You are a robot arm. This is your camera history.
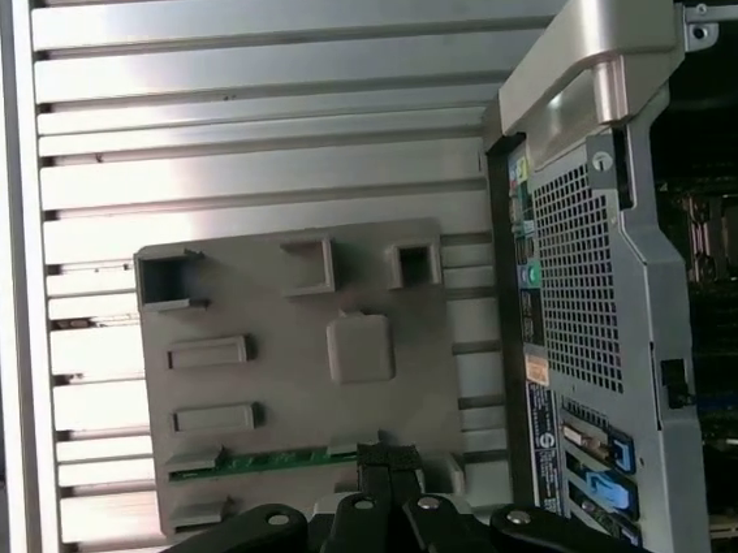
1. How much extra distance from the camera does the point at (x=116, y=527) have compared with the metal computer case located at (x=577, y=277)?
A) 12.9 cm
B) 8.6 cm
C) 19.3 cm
B
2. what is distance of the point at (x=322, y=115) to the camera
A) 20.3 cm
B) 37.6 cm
B
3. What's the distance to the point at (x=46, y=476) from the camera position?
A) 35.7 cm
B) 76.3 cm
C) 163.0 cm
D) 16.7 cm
A
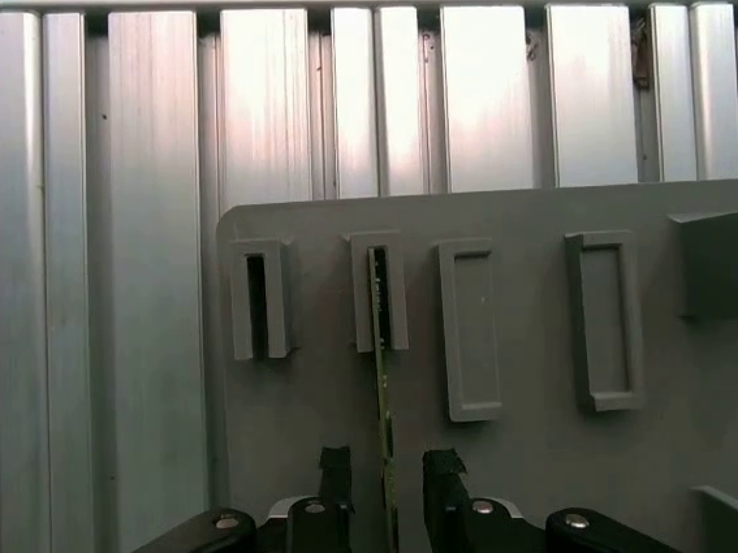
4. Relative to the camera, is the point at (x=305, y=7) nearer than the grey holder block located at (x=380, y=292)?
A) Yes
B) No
B
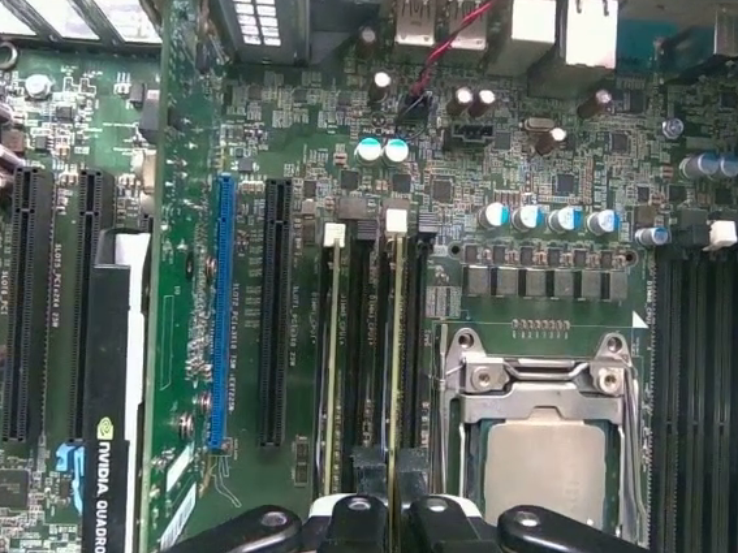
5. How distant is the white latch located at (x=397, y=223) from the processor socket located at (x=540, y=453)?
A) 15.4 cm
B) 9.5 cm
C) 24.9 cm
B
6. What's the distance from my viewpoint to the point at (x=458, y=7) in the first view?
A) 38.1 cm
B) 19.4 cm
A
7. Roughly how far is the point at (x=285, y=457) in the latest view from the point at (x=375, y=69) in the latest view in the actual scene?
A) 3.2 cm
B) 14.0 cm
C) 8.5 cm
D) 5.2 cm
B
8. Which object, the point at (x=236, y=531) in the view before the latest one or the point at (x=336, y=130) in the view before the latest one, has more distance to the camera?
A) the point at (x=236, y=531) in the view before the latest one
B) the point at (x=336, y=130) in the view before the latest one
B
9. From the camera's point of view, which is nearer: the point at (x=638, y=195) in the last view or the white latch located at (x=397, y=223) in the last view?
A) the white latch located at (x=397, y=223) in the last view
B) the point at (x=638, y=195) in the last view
A
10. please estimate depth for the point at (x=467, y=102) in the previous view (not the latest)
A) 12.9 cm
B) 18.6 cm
B
